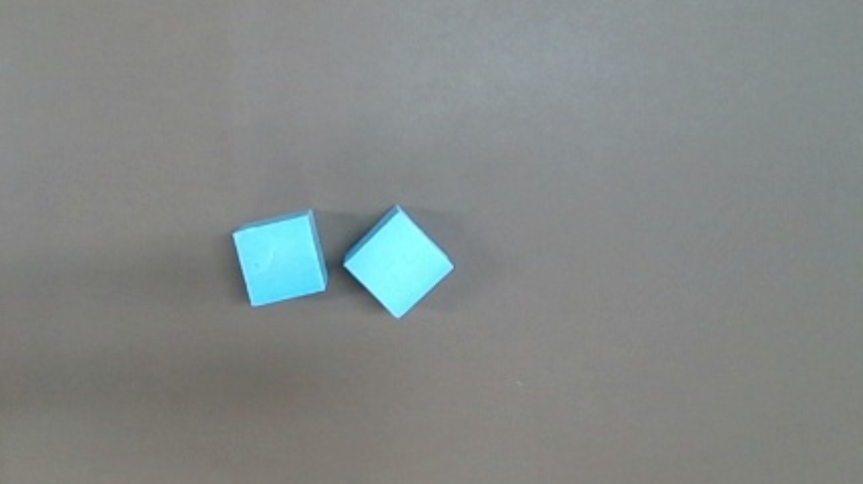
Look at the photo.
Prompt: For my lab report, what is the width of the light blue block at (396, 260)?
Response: 6.0 cm.

